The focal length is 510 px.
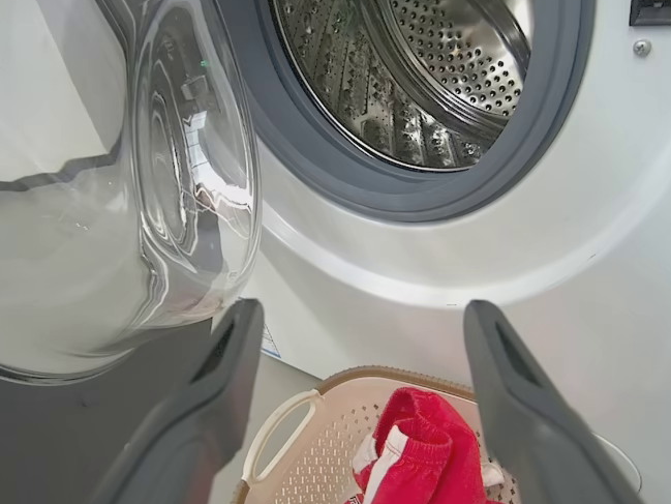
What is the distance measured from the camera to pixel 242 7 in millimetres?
463

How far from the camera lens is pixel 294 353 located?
27.24 inches

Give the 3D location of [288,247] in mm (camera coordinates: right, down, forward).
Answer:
(-51, -4, 549)

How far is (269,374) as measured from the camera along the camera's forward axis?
0.741 metres

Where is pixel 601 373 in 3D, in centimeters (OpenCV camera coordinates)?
(20.3, 9.3, 38.6)

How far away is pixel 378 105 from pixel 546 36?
39.2 cm

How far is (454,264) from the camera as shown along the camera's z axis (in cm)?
44.2

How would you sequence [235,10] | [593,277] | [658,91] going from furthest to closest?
[235,10]
[593,277]
[658,91]

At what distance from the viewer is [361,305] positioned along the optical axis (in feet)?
1.732

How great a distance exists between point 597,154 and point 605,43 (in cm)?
6.9

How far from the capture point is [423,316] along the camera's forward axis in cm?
47.6

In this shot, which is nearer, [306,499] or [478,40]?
[306,499]

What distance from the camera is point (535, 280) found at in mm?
384

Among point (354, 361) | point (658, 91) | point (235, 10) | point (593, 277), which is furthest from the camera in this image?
point (354, 361)

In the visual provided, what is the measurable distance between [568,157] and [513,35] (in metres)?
0.353

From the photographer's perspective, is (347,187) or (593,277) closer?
(593,277)

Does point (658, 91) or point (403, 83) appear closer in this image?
point (658, 91)

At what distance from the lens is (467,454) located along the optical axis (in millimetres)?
403

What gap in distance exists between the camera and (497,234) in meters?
0.397

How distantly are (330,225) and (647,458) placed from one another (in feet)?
1.121

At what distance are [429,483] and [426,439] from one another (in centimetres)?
4.0

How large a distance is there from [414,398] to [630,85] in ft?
0.951

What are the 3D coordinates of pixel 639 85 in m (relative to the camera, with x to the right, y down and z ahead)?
(0.172, -0.094, 0.277)
